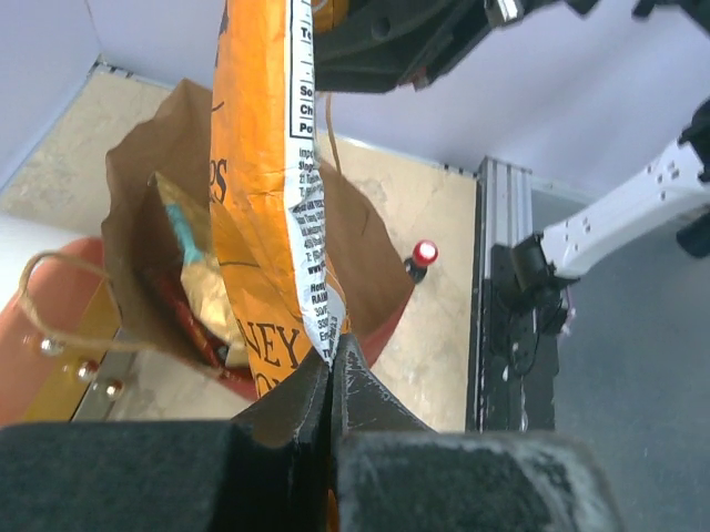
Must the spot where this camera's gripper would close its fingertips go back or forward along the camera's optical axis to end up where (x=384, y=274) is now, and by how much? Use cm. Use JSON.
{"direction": "forward", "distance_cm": 22.7}

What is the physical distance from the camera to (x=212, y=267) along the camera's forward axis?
0.386 meters

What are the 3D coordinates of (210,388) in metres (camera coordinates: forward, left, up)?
(0.541, 0.189, -0.150)

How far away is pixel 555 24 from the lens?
607mm

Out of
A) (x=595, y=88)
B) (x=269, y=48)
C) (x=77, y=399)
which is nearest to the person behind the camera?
(x=269, y=48)

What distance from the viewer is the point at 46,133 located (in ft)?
2.170

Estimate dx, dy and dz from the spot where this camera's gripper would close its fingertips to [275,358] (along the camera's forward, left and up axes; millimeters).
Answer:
(0, 21, -6)

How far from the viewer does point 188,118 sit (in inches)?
17.54

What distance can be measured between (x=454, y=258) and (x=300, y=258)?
2.083 feet

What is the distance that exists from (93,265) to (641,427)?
2.455 feet

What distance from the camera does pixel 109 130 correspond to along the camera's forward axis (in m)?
0.691

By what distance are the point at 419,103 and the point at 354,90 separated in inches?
22.19

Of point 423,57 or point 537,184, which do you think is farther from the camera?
point 537,184

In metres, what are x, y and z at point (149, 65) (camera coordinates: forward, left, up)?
(0.781, 0.387, 0.373)

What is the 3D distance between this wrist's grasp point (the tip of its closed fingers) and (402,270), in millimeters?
221

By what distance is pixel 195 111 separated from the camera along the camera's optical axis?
17.45 inches

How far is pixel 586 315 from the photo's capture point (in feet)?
2.343

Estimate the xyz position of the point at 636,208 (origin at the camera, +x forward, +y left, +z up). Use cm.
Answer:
(46.0, -29.7, 6.6)

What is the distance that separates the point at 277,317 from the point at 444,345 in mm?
537

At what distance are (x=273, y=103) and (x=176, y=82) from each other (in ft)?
2.720

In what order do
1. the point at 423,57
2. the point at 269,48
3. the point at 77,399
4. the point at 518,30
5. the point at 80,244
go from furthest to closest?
the point at 518,30 → the point at 77,399 → the point at 80,244 → the point at 423,57 → the point at 269,48

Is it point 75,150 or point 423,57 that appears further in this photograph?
point 75,150

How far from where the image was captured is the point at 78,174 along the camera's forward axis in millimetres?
642

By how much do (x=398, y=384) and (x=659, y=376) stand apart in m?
0.440

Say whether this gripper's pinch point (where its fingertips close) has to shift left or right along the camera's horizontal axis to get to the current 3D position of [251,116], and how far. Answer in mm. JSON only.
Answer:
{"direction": "left", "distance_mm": 18}

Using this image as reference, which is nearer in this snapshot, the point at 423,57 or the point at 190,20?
the point at 423,57

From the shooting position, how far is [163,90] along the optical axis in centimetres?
75.7
